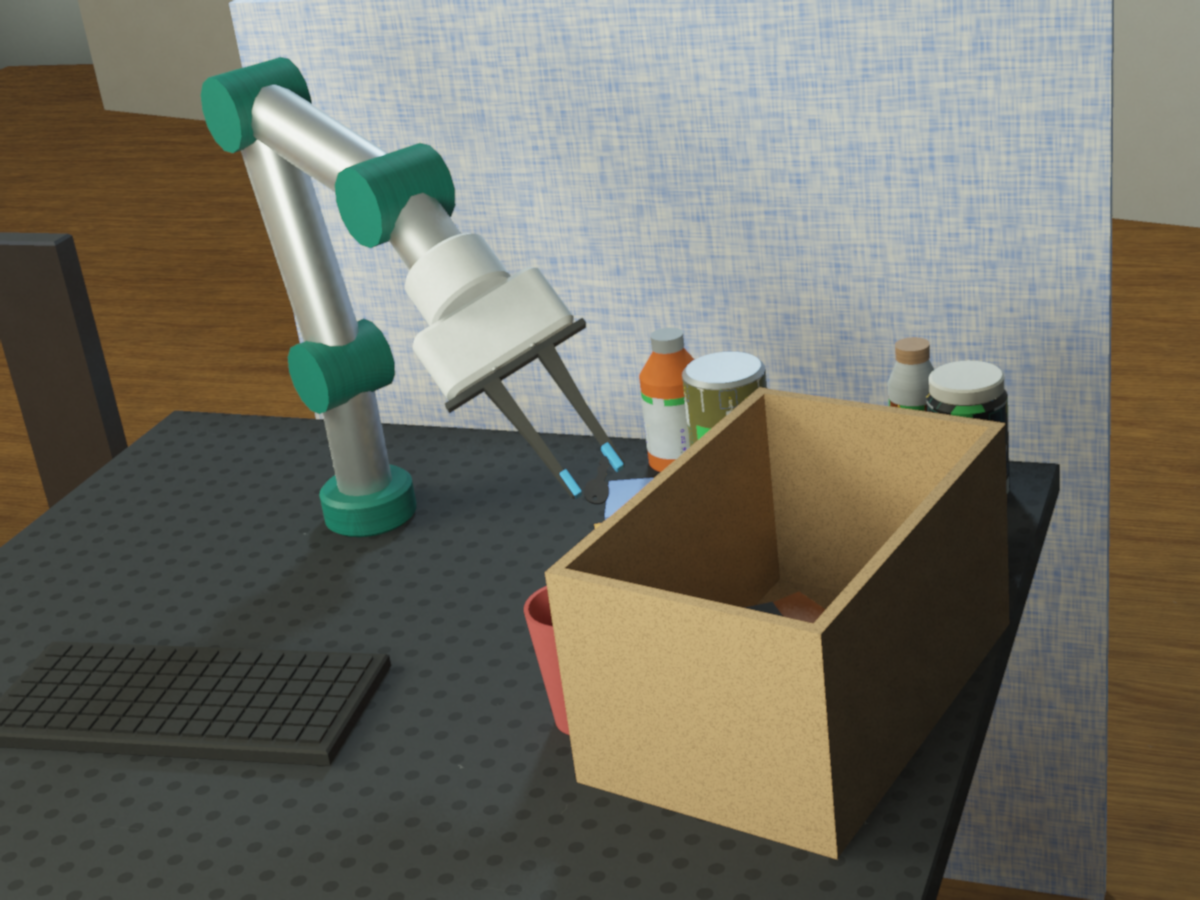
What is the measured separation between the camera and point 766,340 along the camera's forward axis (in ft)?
6.355

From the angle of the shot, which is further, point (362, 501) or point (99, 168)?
point (99, 168)

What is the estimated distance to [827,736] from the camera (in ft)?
3.586

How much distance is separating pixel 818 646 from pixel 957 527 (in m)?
0.210

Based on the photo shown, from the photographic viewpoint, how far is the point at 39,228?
5.084 metres

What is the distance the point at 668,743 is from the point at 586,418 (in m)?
0.271

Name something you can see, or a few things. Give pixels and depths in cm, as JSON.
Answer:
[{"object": "bottle", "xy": [665, 397], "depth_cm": 160.9}]

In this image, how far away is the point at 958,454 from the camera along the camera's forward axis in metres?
1.301

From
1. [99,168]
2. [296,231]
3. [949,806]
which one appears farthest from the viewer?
[99,168]

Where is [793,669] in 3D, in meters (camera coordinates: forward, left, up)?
(1.084, -0.118, -0.134)

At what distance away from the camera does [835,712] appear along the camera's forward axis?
43.19 inches

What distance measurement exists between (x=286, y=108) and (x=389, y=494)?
0.355 m

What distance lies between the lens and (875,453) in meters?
1.340

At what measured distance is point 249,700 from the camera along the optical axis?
1.352 metres

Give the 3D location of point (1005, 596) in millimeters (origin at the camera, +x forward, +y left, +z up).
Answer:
(1336, -305, -110)

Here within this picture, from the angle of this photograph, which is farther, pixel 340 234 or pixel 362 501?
pixel 340 234

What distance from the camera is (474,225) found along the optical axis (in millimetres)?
2003

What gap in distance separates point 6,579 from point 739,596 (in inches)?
26.95
